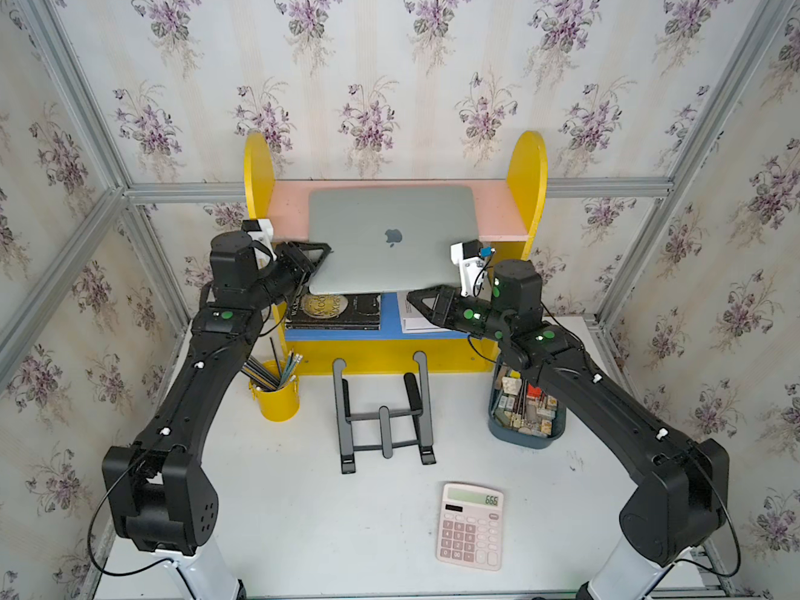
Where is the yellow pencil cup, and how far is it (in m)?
(281, 404), 1.008 m
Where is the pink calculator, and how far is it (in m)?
(474, 509), 0.865 m
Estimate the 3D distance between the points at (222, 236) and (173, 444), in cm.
30.4
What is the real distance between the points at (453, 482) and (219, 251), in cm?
64.5
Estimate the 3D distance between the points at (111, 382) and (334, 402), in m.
0.480
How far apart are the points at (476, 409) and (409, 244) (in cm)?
45.2
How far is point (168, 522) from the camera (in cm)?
47.2
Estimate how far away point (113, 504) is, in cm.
46.9
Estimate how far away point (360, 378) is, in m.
1.091
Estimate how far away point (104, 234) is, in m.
0.867
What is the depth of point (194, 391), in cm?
52.0
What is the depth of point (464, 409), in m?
1.038
